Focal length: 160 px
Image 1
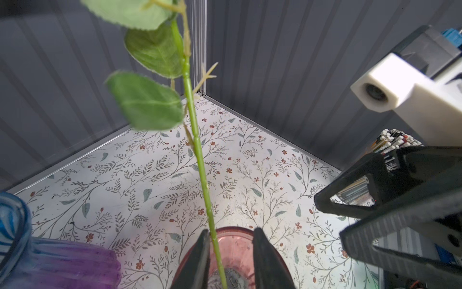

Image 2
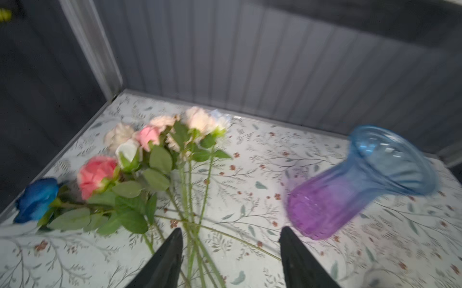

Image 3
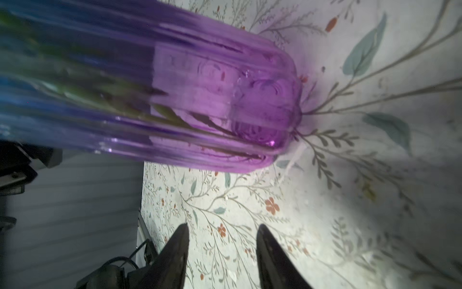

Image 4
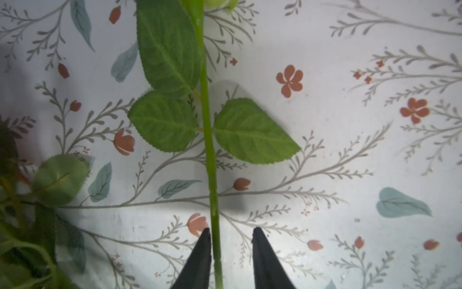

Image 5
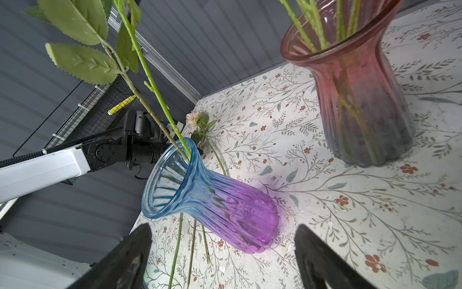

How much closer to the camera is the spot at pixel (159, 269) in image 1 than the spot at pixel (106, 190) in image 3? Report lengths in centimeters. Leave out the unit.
28.3
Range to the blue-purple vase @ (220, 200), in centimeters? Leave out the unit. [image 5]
21.9
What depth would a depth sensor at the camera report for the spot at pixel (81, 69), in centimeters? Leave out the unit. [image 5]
15.8
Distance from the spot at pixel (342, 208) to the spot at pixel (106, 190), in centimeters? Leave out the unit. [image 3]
69.3
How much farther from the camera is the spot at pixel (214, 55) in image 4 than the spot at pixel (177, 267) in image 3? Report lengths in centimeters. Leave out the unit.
2.9
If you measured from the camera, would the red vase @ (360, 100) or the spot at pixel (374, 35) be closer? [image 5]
spot at pixel (374, 35)
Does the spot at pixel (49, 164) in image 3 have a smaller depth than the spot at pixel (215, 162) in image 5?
yes
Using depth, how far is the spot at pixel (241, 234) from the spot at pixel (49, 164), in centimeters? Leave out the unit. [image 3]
27.3
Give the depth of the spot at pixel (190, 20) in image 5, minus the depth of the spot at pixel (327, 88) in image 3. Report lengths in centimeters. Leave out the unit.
47.7
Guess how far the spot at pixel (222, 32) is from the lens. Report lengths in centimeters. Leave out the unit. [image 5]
57.7
